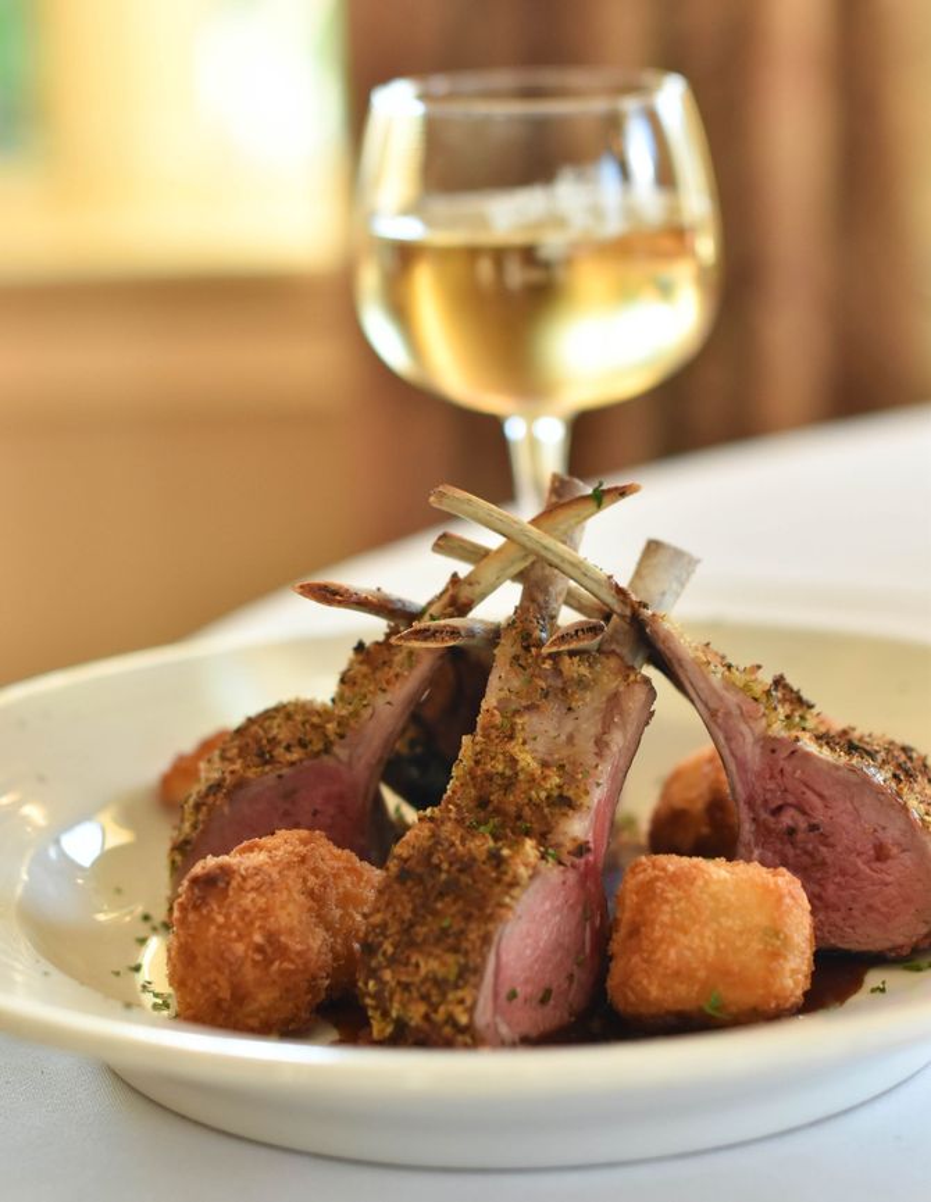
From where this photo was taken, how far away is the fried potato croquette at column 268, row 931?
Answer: 39 cm
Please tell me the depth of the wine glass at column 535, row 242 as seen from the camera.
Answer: 60 cm
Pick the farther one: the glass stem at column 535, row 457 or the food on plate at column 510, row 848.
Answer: The glass stem
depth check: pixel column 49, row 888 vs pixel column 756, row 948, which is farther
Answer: Pixel column 49, row 888
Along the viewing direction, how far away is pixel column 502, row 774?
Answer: 40 cm
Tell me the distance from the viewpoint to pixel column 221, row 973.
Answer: 39 cm
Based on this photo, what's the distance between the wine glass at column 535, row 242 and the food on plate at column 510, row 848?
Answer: 25 cm
